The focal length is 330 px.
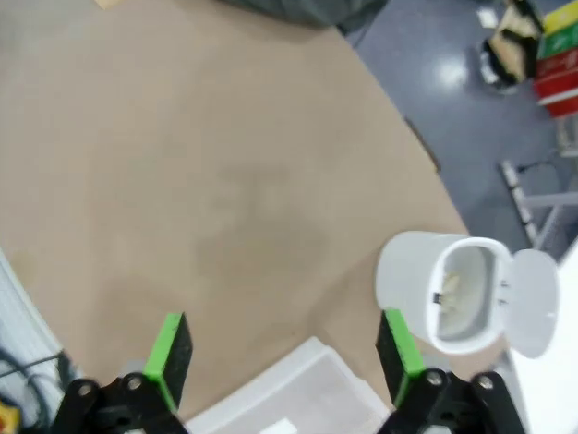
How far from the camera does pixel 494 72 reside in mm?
1364

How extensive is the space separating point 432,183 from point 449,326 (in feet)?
0.681

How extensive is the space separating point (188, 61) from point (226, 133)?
0.377 ft

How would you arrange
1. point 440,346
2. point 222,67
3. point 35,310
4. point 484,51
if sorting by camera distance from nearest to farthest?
point 440,346 → point 222,67 → point 35,310 → point 484,51

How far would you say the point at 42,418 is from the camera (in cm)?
49.3

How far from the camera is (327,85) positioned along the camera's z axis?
0.433 meters

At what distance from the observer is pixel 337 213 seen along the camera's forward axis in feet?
1.443

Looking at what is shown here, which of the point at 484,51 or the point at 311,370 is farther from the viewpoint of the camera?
the point at 484,51

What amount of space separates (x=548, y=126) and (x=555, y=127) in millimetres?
79

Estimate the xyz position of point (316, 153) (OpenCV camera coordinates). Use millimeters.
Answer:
(35, -83, 433)

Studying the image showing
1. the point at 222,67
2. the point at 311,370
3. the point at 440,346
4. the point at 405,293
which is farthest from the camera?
the point at 311,370

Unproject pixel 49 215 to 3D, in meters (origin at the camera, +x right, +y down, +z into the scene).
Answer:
(-0.325, -0.004, 0.374)

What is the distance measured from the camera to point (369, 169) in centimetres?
44.6

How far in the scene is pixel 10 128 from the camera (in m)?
0.357

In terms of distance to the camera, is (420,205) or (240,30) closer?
(240,30)

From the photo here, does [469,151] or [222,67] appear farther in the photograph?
[469,151]

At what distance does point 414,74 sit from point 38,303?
161.7 cm

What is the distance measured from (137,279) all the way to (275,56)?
13.63 inches

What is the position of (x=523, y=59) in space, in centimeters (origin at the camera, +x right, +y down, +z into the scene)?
(137.3, -93.6, 146.6)

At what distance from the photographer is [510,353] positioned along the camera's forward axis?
1.666ft

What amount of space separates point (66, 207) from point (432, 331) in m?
0.472

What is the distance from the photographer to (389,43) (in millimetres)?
1386

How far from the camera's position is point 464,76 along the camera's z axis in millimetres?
1464
